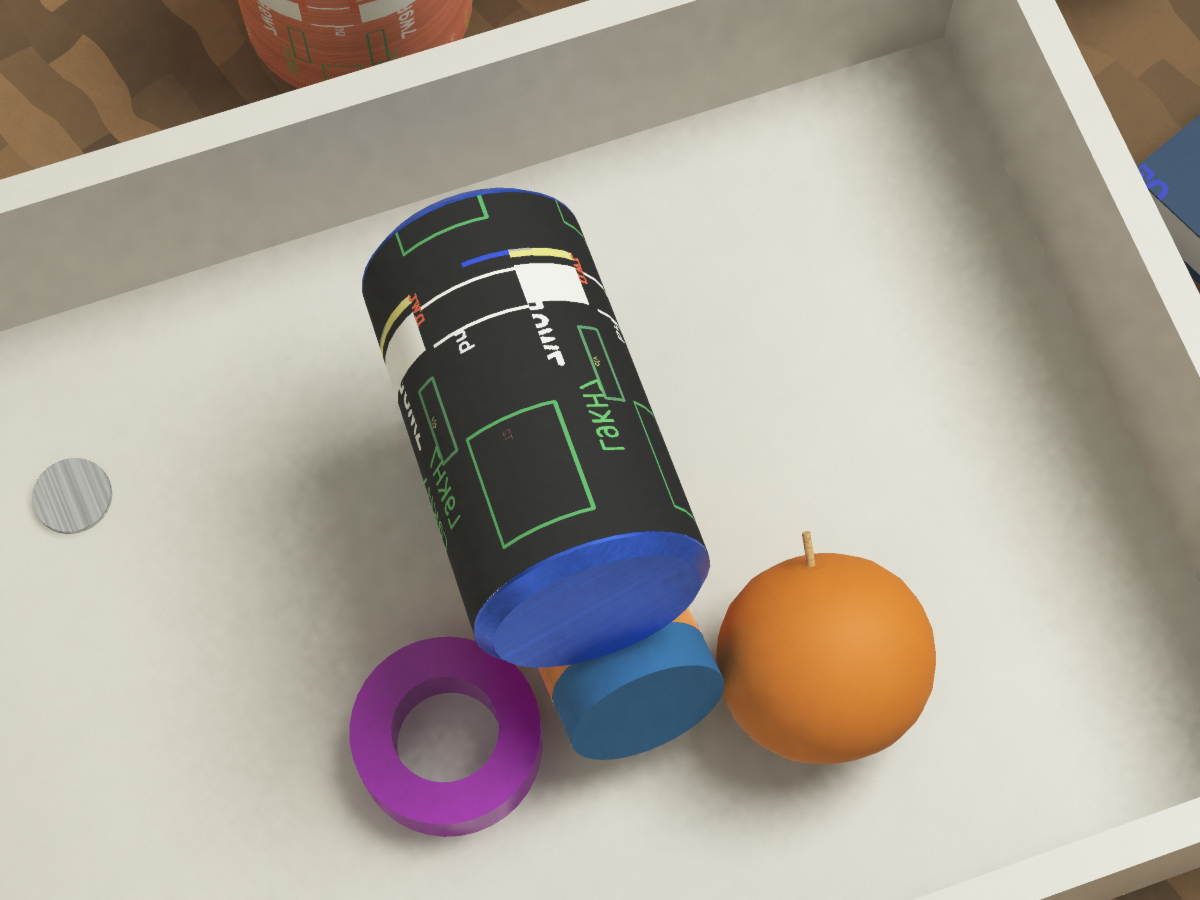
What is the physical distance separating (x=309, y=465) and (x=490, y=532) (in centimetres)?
15.0

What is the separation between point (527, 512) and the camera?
56.2 centimetres

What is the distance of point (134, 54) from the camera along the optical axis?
29.85 inches

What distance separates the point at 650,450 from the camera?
1.905 feet

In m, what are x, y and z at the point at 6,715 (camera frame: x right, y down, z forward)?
(-0.182, 0.081, 0.672)

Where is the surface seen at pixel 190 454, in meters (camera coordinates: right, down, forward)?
(-0.131, 0.001, 0.702)

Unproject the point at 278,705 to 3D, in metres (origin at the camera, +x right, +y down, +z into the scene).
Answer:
(-0.099, 0.078, 0.672)

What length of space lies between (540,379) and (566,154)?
18.0 cm

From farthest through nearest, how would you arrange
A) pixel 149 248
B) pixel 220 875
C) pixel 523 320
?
pixel 149 248, pixel 220 875, pixel 523 320

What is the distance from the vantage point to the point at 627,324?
0.717 meters

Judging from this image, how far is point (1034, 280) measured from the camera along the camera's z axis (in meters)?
0.721

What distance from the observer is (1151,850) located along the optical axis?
58.2cm

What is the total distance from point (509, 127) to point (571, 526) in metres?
0.198

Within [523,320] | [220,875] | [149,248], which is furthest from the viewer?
[149,248]

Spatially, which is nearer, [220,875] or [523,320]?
[523,320]

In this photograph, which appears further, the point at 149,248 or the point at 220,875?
the point at 149,248

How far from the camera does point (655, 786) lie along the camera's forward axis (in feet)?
2.173

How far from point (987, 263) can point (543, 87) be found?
0.519 ft

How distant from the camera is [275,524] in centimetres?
69.3

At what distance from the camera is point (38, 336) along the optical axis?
71.7 centimetres

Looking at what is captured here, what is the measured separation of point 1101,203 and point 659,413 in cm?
15.3

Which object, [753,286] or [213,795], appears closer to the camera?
[213,795]

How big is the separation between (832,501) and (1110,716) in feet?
0.354
